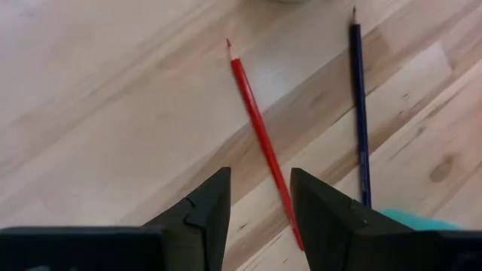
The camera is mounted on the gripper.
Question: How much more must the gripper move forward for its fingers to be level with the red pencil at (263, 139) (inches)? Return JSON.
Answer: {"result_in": 3.0}

